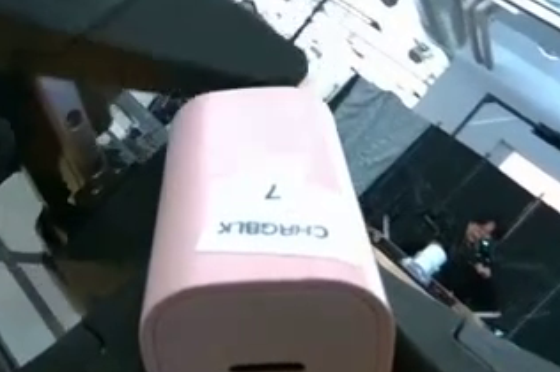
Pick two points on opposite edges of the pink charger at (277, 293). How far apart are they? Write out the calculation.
Real span ≈ 2.7 cm
Edge pixels: (144, 293), (383, 293)
Span in pixels = 383 − 144 = 239 px
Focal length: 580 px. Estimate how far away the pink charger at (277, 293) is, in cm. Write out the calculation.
Distance from the camera = focal length × real span ÷ span in pixels = 580 × 2.7 ÷ 239 = 6.6 cm
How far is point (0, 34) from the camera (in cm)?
11.1
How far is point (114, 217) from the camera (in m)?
0.173
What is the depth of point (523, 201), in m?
3.546
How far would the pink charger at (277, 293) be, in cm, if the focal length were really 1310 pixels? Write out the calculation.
Distance from the camera = focal length × real span ÷ span in pixels = 1310 × 2.7 ÷ 239 = 14.8 cm
